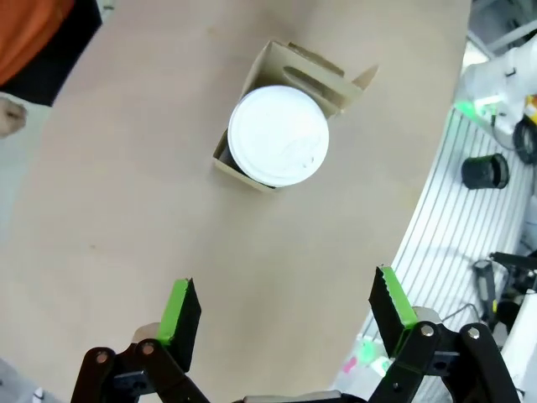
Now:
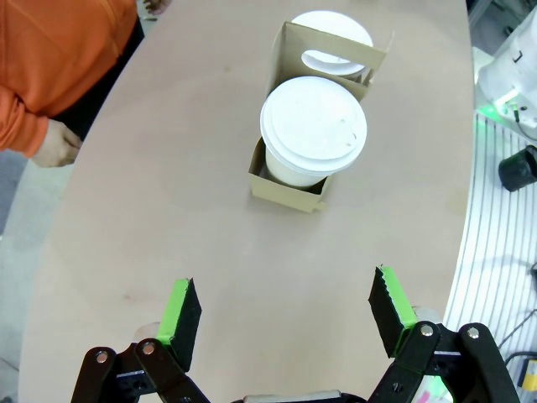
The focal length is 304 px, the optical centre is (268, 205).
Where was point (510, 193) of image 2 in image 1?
[468, 190]
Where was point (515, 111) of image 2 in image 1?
[493, 115]
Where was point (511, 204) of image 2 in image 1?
[467, 201]
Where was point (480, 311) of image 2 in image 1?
[415, 294]
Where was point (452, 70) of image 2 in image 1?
[438, 69]
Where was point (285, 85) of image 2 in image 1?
[261, 92]
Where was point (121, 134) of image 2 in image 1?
[97, 89]
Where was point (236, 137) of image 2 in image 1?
[209, 106]
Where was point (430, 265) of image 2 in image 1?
[372, 252]
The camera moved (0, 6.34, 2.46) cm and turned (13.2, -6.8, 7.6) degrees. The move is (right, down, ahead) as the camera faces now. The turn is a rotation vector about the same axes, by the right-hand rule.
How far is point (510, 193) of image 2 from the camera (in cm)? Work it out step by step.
Match in image 1: (468, 190)
Lens distortion: too large to triangulate
Estimated depth ≈ 56.0 cm
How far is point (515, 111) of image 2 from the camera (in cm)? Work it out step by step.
Match in image 1: (493, 115)
Lens distortion: too large to triangulate
Estimated depth ≈ 56.1 cm
